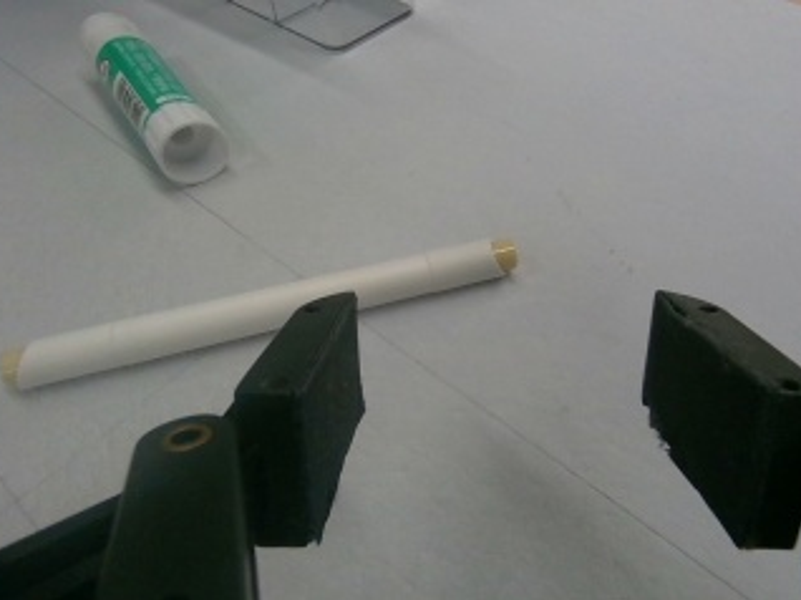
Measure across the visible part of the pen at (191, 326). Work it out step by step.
Physical size ≈ 14.6 cm
Endpoints: (3, 371), (518, 251)
Size in pixels = √((518 − 3)² + (371 − 251)²) = 529 px
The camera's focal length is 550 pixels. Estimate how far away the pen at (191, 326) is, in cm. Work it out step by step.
Depth = focal length × physical size / size in pixels = 550 × 14.6 / 529 = 15.2 cm
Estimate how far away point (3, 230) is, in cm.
18.9
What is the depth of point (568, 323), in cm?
16.8
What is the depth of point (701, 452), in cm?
8.3
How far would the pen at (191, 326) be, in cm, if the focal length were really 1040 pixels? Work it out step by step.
Depth = focal length × physical size / size in pixels = 1040 × 14.6 / 529 = 28.7 cm
